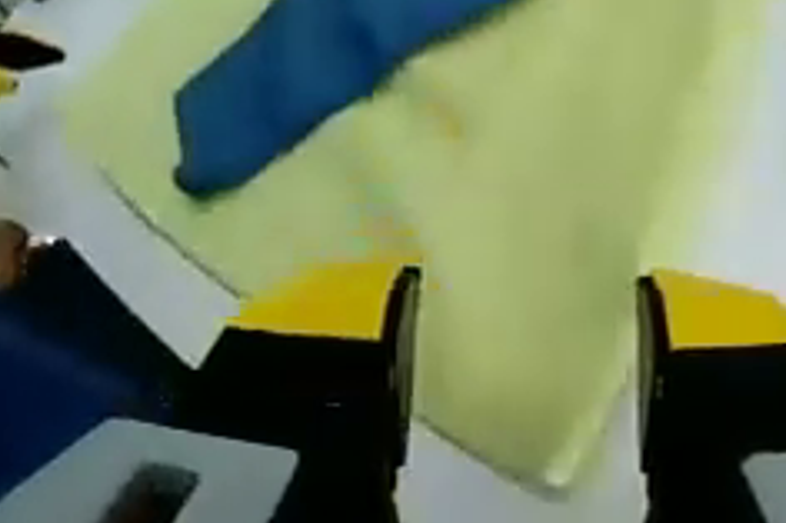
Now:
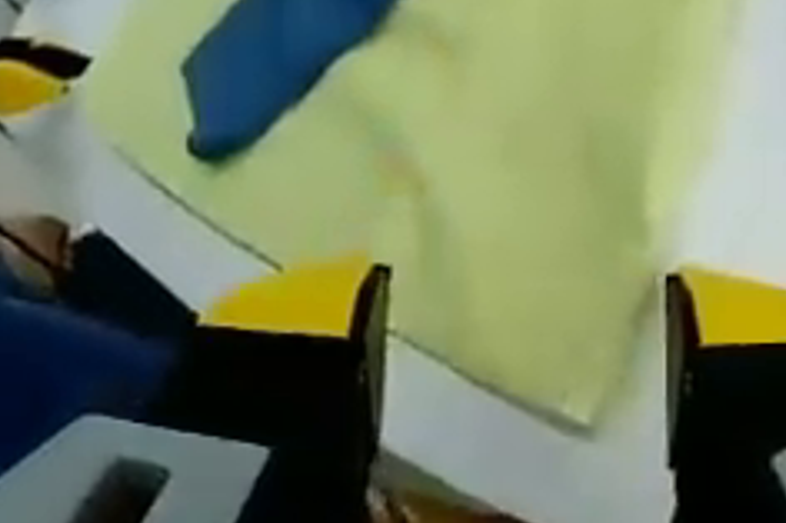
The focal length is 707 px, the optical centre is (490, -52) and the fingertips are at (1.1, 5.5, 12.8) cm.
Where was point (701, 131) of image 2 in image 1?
[695, 218]
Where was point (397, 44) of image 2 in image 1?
[400, 106]
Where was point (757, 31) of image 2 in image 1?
[758, 128]
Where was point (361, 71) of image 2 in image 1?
[360, 128]
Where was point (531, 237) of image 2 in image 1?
[520, 306]
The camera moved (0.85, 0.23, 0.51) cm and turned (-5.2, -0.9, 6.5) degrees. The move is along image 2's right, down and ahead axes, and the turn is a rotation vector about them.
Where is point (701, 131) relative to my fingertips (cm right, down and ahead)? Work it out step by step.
Match in image 1: (695, 218)
Lens distortion: too large to triangulate
Depth ≈ 14.2 cm
Right of the camera ≈ 4.5 cm
Down from the camera ≈ 3.9 cm
Offset = (right, down, depth) - fingertips = (4.5, 3.9, 14.2) - (1.1, 5.5, 12.8) = (3.4, -1.6, 1.4) cm
Between the fingers? maybe
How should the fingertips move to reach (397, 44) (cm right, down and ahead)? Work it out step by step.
Match in image 1: (400, 106)
Lens distortion: small
With the camera's turn undone = (400, 106) rotated by (5.2, 0.9, -6.5) degrees = (427, 48)
Disparity in x = 427 - 397 = 30 px
Pixels from centre = 427 - 490 = -63 px
Depth = (focal length * move right - pixels from centre * move ahead) / disparity = (707 * 0.85 - (-63) * 0.51) / 30 = (600.95 - (-32.13)) / 30 = 633.08 / 30 = 21.1 cm
Right of the camera = (x - centre x) * depth / focal length = (397 - 490) * 21.1 / 707 = -2.8 cm
Down from the camera = (y - centre y) * depth / focal length = (44 - (-52)) * 21.1 / 707 = 2.9 cm
Offset = (right, down, depth) - fingertips = (-2.8, 2.9, 21.1) - (1.1, 5.5, 12.8) = (-3.9, -2.6, 8.3) cm
Between the fingers? no
